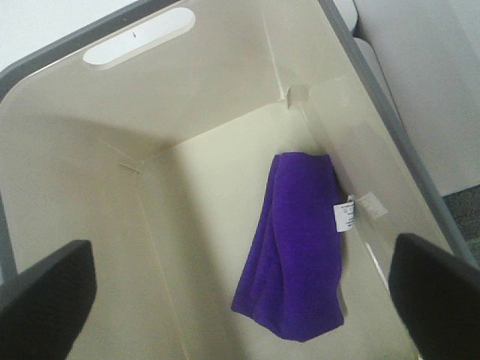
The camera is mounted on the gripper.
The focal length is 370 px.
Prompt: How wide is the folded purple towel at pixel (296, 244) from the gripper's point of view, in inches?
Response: About 3.6 in

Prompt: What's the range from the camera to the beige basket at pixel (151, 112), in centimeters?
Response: About 35.7 cm

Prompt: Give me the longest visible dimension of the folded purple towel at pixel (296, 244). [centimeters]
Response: About 17.2 cm

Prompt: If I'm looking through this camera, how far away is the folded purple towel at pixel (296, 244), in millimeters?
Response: About 346 mm

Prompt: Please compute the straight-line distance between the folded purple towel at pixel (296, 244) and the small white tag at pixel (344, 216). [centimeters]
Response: About 5.4 cm

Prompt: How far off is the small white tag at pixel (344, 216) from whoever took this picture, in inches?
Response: About 14.0 in

